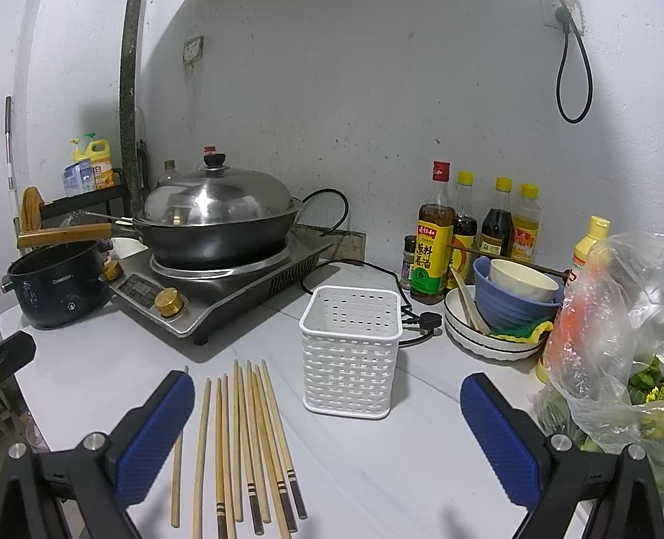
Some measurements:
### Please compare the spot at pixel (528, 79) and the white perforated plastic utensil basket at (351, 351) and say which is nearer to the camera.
the white perforated plastic utensil basket at (351, 351)

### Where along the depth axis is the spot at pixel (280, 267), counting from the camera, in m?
approx. 0.533 meters

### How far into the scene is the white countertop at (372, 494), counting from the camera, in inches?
approx. 9.5 inches

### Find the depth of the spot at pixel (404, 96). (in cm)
approx. 59.0 centimeters

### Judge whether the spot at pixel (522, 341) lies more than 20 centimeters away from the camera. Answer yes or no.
yes

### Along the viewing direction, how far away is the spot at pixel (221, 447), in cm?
approx. 28.2 centimeters

